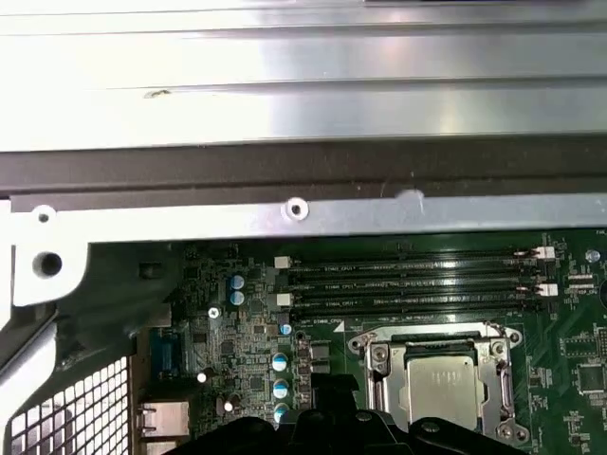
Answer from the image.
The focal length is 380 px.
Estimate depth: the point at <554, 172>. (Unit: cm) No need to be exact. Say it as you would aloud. Seven centimetres.
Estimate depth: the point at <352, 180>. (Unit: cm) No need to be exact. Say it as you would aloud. Seven centimetres.
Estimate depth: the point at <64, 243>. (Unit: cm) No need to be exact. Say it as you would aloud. Seven centimetres.
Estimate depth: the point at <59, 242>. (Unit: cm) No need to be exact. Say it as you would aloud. Seven centimetres.
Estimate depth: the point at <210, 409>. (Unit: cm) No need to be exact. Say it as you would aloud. Twenty-one centimetres.
